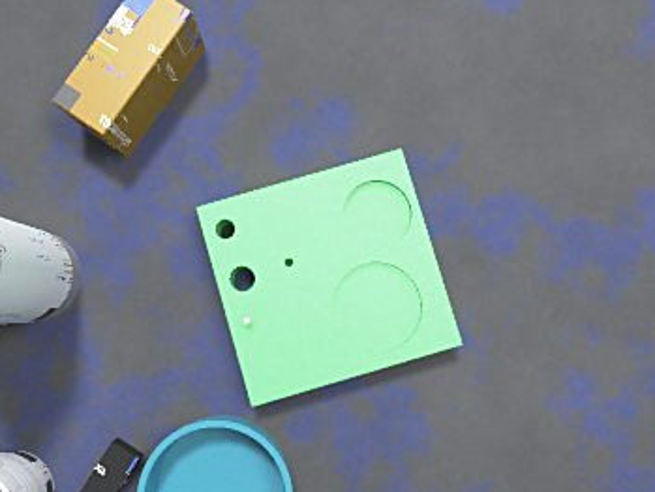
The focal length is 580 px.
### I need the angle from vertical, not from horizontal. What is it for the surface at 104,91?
about 90°

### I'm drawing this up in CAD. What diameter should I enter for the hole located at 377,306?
about 2.2 inches

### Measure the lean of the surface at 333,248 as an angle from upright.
about 90°

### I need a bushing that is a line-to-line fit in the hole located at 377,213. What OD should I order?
about 1.7 inches

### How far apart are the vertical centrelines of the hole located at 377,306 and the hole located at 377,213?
about 2.3 inches

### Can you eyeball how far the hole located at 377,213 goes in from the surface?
about 0.2 inches

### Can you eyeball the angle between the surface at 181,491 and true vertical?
about 90°

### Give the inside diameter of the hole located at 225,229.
about 0.5 inches

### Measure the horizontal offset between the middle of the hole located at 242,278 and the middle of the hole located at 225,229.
about 1.3 inches

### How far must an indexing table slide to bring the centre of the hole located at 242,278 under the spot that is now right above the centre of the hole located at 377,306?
about 3.3 inches

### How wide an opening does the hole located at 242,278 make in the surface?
about 0.6 inches

